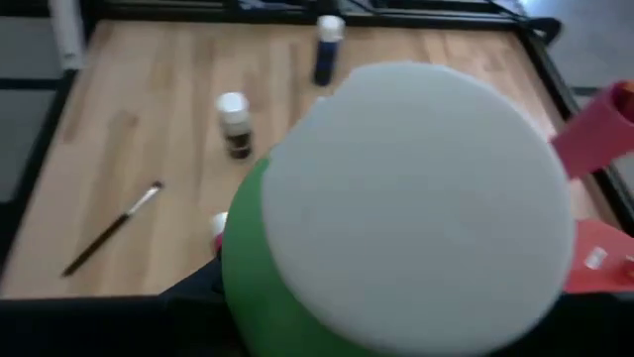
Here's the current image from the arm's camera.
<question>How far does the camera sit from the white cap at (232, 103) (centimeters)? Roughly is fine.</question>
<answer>33</answer>
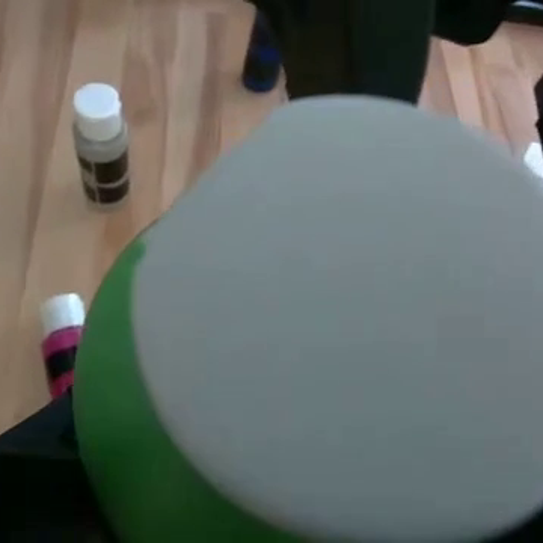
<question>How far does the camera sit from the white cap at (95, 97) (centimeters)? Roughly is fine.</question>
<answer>29</answer>
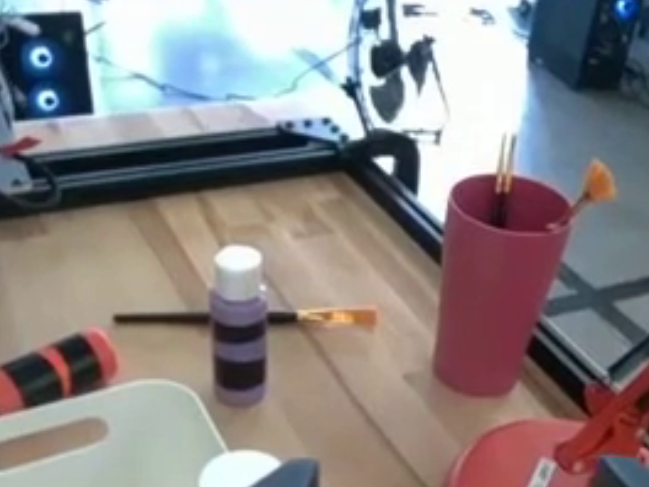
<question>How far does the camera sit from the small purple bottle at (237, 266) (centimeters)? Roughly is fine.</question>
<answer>45</answer>
